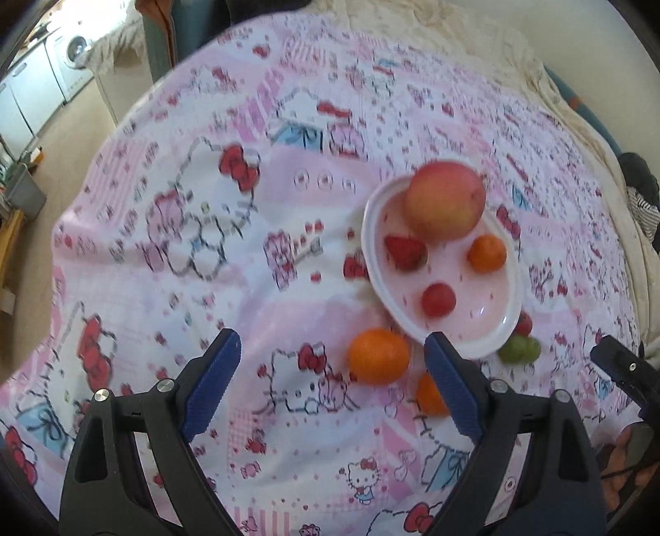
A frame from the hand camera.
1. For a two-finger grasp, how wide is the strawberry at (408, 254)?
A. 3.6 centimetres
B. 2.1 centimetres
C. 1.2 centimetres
A
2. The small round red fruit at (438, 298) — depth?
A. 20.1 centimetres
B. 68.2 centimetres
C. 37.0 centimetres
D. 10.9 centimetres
A
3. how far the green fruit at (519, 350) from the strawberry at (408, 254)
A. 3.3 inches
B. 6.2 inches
B
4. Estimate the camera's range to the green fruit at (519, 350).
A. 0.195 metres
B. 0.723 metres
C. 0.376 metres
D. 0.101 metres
A
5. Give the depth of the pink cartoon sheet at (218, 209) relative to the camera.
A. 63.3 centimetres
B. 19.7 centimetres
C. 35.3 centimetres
B
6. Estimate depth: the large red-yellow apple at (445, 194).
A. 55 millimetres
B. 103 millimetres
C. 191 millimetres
C
